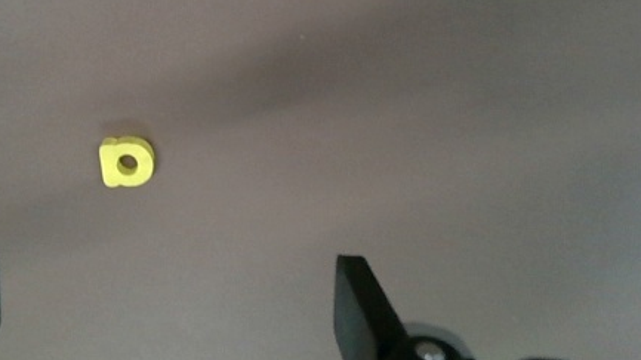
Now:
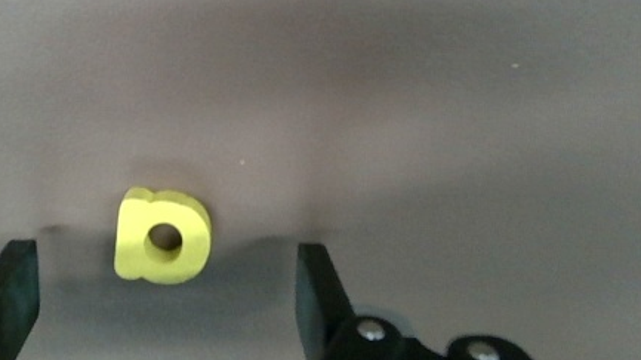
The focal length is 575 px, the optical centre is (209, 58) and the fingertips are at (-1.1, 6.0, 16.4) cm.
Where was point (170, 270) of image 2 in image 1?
[136, 177]
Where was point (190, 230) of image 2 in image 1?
[140, 156]
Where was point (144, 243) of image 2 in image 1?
[117, 166]
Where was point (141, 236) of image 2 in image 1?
[114, 162]
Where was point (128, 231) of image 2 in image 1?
[107, 162]
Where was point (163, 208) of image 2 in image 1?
[124, 147]
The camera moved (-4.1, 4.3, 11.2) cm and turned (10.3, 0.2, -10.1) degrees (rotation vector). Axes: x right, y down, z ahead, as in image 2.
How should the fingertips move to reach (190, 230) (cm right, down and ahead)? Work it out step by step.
Match in image 1: (140, 156)
Lens distortion: small
With the camera's turn undone = (140, 156) rotated by (-10.3, -0.2, 10.1) degrees = (108, 252)
Parallax in x = 108 - 190 = -82 px
Pixels from centre = 108 - 209 = -101 px
Depth = (focal length · move right - pixels from centre · move ahead) / parallax = (575 · (-4.1) - (-101) · 11.2) / (-82) = (-2357.5 - (-1131.2)) / (-82) = -1226.3 / (-82) = 15.0 cm
Right of the camera = (x - centre x) · depth / focal length = (190 - 209) · 15.0 / 575 = -0.5 cm
Down from the camera = (y - centre y) · depth / focal length = (230 - 58) · 15.0 / 575 = 4.5 cm
From the fingertips = (right, down, depth) - fingertips = (-0.5, 4.5, 15.0) - (-1.1, 6.0, 16.4) = (0.6, -1.5, -1.4) cm
Between the fingers? maybe
